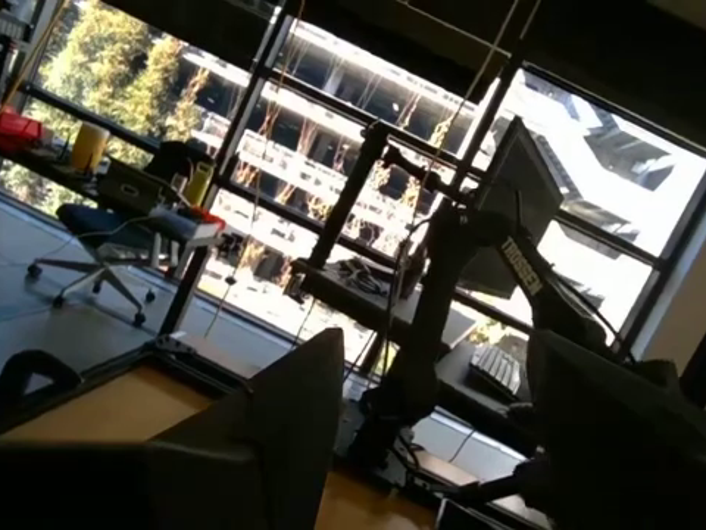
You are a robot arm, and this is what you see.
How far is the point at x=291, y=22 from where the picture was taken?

The image puts the point at x=291, y=22 at a depth of 3.33 metres.

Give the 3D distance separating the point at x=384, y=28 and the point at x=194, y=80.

The point at x=384, y=28 and the point at x=194, y=80 sit about 1.38 metres from each other.

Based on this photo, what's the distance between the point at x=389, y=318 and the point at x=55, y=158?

The distance of the point at x=389, y=318 from the point at x=55, y=158 is about 1.83 metres.

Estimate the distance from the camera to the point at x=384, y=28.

The depth of the point at x=384, y=28 is 3.23 metres.

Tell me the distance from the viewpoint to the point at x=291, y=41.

The point at x=291, y=41 sits 3.35 metres from the camera.

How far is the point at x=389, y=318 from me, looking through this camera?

From the viewpoint of this photo, the point at x=389, y=318 is 1.14 metres away.

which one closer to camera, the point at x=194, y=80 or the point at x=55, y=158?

Of the two, the point at x=194, y=80 and the point at x=55, y=158, the one nearest the camera is the point at x=55, y=158.

